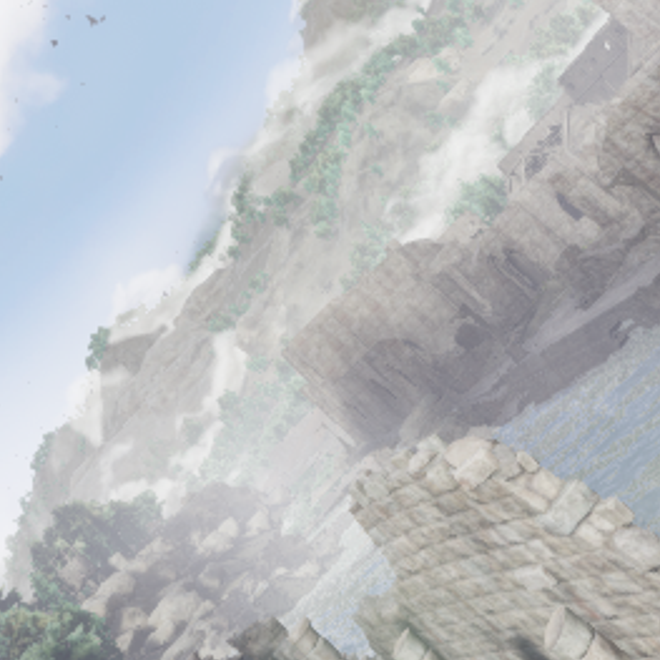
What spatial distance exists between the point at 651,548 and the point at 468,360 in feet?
166

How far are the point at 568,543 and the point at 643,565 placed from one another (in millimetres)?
1033

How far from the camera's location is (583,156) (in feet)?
180

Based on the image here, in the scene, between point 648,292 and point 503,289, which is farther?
point 503,289

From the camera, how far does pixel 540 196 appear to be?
67246 mm

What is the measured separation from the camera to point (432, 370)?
66.1 meters

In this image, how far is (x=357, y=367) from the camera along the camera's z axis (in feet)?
242

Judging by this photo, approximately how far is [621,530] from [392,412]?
6341 cm

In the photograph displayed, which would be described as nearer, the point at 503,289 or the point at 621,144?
the point at 621,144

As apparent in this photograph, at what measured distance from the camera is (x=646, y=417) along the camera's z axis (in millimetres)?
33956

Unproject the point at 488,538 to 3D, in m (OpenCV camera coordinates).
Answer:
(2.44, 3.47, 13.77)

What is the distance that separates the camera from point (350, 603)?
46485 mm

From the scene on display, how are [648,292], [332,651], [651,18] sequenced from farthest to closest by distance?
1. [651,18]
2. [648,292]
3. [332,651]

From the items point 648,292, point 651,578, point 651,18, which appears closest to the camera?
point 651,578

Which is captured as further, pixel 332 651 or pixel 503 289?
pixel 503 289

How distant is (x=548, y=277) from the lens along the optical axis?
65.9m

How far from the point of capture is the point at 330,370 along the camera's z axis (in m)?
80.3

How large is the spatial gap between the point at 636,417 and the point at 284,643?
17360 mm

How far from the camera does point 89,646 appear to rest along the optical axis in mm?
60898

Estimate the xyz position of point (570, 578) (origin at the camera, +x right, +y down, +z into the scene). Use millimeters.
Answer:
(3521, 3859, 13056)

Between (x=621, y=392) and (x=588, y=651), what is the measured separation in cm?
3111

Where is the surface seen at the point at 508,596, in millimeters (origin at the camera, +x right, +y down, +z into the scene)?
(2918, 4669, 14562)

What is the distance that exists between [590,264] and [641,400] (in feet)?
52.1
